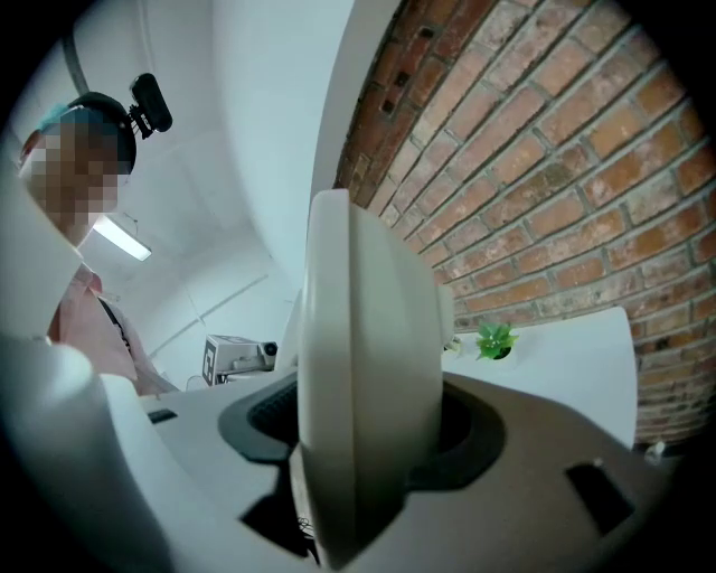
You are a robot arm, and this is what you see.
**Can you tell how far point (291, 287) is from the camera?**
approximately 96.1 inches

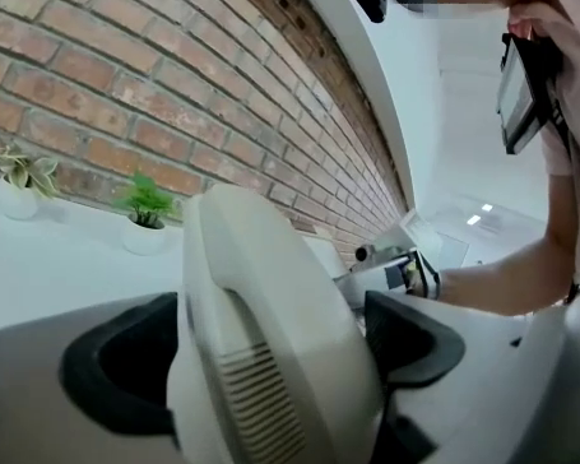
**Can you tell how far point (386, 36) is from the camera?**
approximately 16.3 inches

